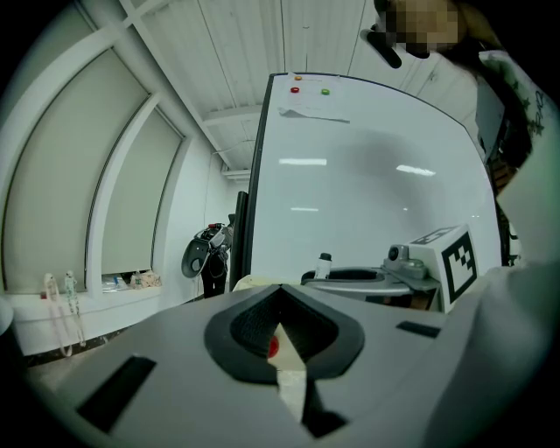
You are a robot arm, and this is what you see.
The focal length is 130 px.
which is nearer, the spot at pixel (162,200) or the spot at pixel (376,198)
Format: JSON
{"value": "spot at pixel (376,198)"}
which is nearer, the spot at pixel (206,195) or the spot at pixel (386,189)
Format: JSON
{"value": "spot at pixel (386,189)"}
which is nearer, the spot at pixel (229,145) or the spot at pixel (368,202)
Format: JSON
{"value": "spot at pixel (368,202)"}
What is the distance between the camera and the spot at pixel (262,235), in cm? A rough figure will do. Format: JSON
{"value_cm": 26}
Checking: how far is the spot at pixel (262,235) from the spot at pixel (368,202), in cm? A rough figure will do. Format: JSON
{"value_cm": 24}
Between the spot at pixel (386,189) and the spot at pixel (162,200), how far is it, in cm? A rough figure will do. Format: JSON
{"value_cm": 233}
For the log: distance between the spot at pixel (376,198) and the spot at pixel (206,195), in cm? A rough figure will do. Format: JSON
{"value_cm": 260}
